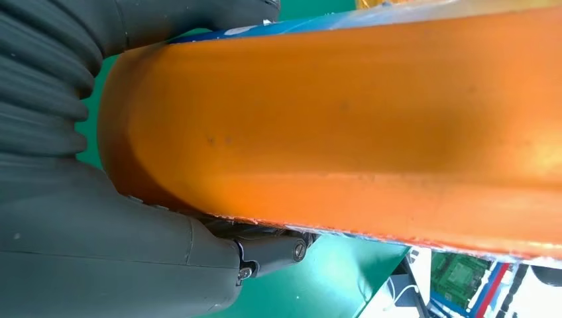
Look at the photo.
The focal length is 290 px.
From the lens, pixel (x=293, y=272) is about 17.3 inches away.
